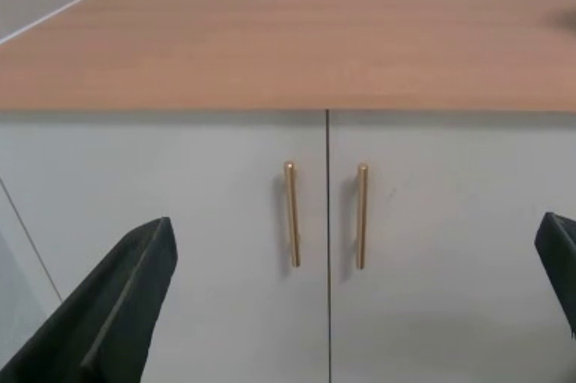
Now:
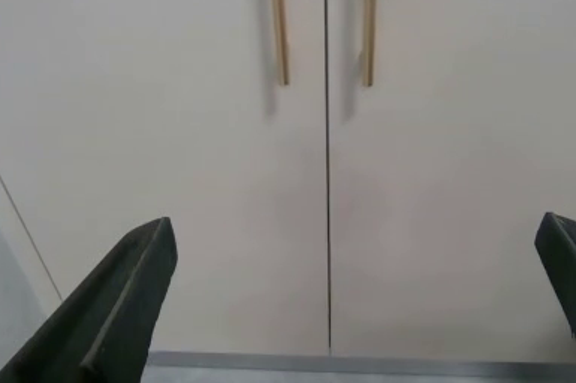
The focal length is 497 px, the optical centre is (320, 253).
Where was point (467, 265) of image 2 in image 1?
[443, 373]
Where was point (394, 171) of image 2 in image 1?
[382, 312]
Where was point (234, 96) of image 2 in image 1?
[256, 264]
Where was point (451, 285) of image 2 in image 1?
out of view
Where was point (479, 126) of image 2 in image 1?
[449, 286]
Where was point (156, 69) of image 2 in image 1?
[196, 247]
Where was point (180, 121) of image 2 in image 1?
[212, 279]
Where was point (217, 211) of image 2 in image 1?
[239, 335]
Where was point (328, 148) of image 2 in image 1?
[329, 298]
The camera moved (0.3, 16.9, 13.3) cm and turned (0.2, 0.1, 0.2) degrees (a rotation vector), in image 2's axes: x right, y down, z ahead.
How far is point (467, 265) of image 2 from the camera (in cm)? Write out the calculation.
Same point in image 1: (443, 373)
Lens distortion: small
Without the rotation = (443, 373) rotated by (-0.2, -0.1, -0.2) degrees = (443, 374)
Parallax in y = 374 - 265 = 109 px
Pixels from centre = 374 - 253 = 121 px
Depth = (focal length * move down - pixels from centre * move ahead) / parallax = (497 * 16.9 - 121 * 13.3) / 109 = (8399.3 - 1609.3) / 109 = 6790 / 109 = 62.3 cm
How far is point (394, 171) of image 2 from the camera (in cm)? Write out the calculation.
Same point in image 1: (382, 312)
Lens distortion: small
Without the rotation = (382, 312) rotated by (-0.2, -0.1, -0.2) degrees = (381, 314)
Parallax in y = 314 - 171 = 143 px
Pixels from centre = 314 - 253 = 61 px
Depth = (focal length * move down - pixels from centre * move ahead) / parallax = (497 * 16.9 - 61 * 13.3) / 143 = (8399.3 - 811.3) / 143 = 7588 / 143 = 53.1 cm
